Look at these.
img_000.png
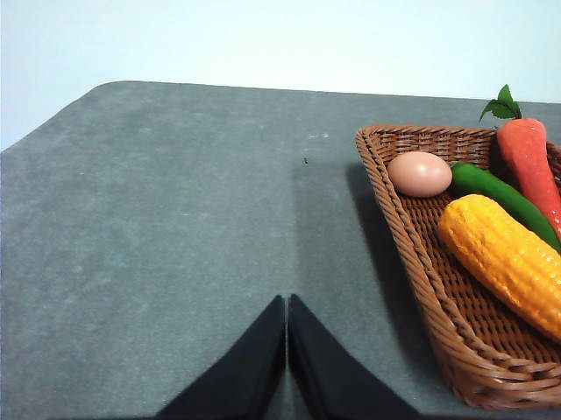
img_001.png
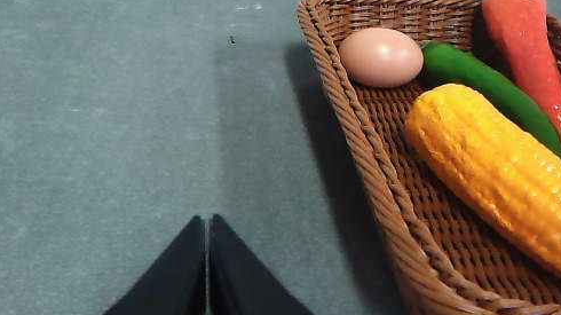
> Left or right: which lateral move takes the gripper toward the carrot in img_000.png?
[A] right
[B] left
[A] right
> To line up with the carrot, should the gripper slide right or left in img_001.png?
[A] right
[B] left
[A] right
